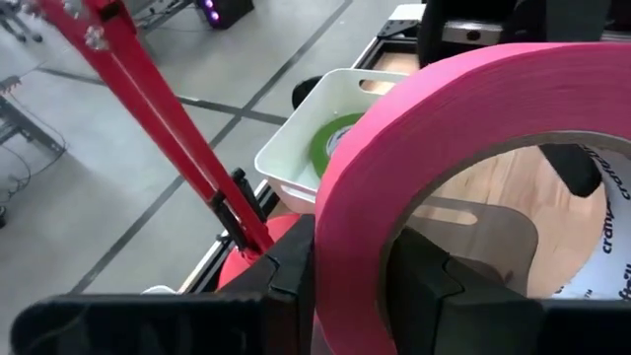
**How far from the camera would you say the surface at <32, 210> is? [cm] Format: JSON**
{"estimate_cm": 208.0}

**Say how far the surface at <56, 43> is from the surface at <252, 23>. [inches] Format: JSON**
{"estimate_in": 98.1}

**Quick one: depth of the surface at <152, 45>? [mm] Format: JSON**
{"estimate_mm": 3441}

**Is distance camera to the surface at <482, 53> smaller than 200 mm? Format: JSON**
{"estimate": true}

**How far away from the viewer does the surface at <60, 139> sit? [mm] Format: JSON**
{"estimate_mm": 2612}

